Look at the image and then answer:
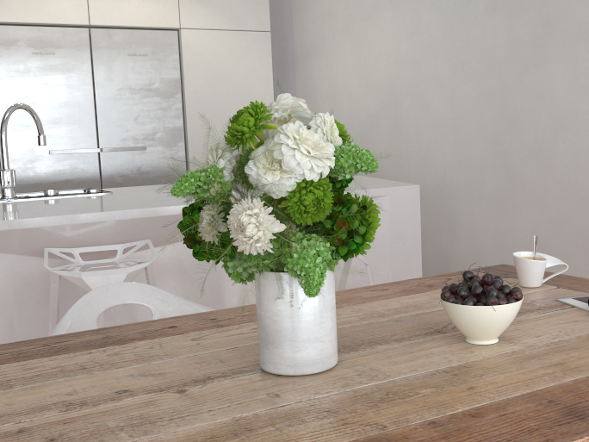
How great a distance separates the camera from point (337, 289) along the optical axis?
3.32 metres

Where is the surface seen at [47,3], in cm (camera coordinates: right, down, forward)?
(-143, -126, 449)

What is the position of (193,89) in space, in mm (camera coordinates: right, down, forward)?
(-648, -845, 4937)

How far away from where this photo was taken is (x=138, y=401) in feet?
3.72

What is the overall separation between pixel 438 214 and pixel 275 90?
208cm

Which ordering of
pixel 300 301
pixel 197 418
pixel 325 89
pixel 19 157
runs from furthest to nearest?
pixel 325 89 → pixel 19 157 → pixel 300 301 → pixel 197 418

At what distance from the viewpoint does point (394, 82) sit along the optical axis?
4.39m

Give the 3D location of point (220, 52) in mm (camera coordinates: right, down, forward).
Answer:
(-483, -1098, 5003)

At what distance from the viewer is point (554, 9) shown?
3.30 metres

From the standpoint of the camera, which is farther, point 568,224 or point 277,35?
point 277,35

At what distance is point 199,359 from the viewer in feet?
4.36

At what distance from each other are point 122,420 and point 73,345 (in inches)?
18.1

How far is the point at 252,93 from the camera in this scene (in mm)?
5129

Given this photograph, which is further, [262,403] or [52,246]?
[52,246]

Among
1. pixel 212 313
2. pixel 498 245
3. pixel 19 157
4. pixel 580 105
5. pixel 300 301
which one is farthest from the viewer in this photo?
pixel 19 157

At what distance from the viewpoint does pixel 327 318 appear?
1.22 meters

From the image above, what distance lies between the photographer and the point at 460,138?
12.9 feet

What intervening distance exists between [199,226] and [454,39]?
10.3ft

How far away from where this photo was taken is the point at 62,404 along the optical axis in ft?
3.73

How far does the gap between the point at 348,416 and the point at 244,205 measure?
33 centimetres

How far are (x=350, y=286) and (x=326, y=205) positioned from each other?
2224 millimetres

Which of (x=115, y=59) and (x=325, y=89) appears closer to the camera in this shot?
(x=115, y=59)

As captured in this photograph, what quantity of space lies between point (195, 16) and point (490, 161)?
222 cm
